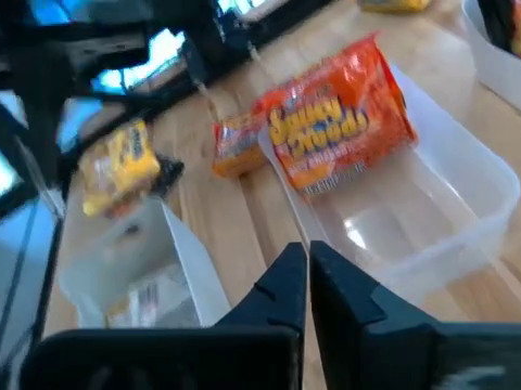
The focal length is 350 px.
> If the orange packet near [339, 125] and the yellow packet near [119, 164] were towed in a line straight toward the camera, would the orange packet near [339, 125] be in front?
yes
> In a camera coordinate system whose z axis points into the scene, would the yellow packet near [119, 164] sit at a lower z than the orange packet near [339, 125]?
no
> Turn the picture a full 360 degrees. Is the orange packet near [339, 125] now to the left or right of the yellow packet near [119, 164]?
right
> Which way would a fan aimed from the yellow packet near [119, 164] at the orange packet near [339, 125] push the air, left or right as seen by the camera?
right
